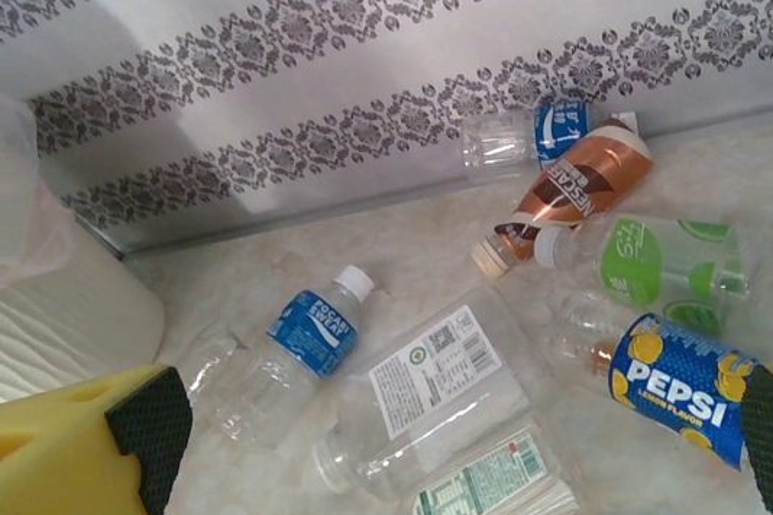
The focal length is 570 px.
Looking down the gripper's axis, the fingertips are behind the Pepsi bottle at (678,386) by 15 centimeters.
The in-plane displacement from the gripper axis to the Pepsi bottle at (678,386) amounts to 11 centimeters right and 16 centimeters down.
